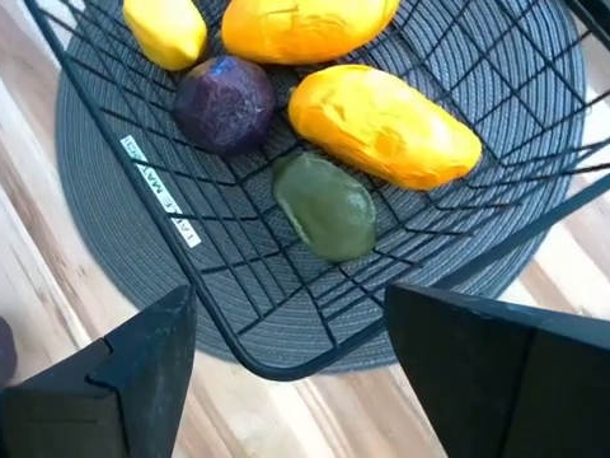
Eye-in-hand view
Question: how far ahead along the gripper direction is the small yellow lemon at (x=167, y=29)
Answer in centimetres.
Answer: approx. 20.3 cm

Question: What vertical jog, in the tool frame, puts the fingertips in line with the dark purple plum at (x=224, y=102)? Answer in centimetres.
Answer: 4.1 cm up

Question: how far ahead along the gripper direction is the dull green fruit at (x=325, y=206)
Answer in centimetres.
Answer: approx. 13.7 cm

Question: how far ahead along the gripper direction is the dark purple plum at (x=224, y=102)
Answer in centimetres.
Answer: approx. 16.4 cm

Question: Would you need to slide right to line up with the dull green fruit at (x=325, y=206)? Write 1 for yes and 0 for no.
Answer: 1

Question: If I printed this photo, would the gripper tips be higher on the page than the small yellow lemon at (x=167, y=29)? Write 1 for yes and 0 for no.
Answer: 0

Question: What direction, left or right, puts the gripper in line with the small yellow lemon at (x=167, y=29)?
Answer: left

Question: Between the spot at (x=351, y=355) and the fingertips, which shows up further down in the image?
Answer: the spot at (x=351, y=355)

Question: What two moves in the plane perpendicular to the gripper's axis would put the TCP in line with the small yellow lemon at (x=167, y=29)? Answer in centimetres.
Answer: 6.9 cm left, 8.5 cm up

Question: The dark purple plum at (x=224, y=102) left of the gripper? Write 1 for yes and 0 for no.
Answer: 1

